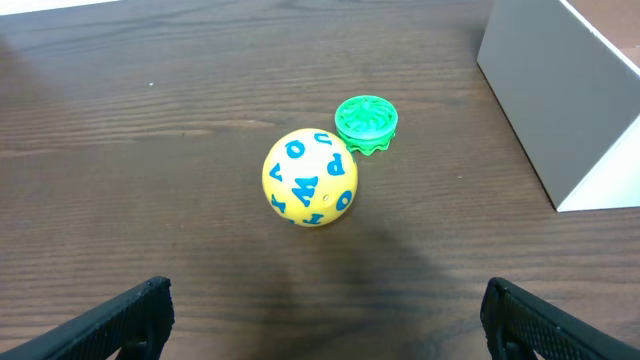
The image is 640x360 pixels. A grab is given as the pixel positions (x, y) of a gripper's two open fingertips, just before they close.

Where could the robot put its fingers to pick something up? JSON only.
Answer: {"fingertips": [[250, 197], [371, 172]]}

